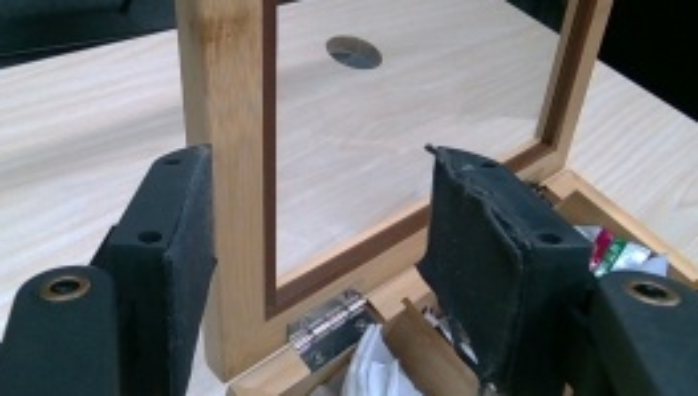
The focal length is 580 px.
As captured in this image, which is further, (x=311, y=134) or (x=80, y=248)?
(x=80, y=248)

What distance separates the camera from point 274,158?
0.164 m

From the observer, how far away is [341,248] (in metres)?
0.220

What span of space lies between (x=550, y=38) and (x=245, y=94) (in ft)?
0.603

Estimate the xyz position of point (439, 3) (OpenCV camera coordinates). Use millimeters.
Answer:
(31, -68, 202)

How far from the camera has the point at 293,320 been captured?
0.676ft

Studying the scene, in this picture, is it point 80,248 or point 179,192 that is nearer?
point 179,192

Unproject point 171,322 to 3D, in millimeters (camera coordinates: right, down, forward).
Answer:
(-24, 17, 76)

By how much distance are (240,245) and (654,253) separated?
226 mm

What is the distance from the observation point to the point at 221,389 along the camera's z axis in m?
0.267

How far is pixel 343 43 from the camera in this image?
17.4cm

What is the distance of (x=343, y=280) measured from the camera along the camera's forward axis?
0.220 metres

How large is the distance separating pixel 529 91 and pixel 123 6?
142.9 cm

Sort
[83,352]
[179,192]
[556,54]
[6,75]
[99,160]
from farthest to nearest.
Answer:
1. [6,75]
2. [99,160]
3. [556,54]
4. [179,192]
5. [83,352]

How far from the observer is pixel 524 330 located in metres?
0.080

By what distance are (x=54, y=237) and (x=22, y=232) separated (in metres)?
0.017

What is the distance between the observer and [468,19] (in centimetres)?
22.2

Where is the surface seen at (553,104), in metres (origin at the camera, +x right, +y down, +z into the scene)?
(0.101, -0.047, 0.301)

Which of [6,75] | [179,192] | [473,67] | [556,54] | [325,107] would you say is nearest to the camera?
[179,192]

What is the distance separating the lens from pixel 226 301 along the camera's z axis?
0.580 ft

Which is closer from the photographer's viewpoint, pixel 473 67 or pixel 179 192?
pixel 179 192

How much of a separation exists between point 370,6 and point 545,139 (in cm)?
17.0
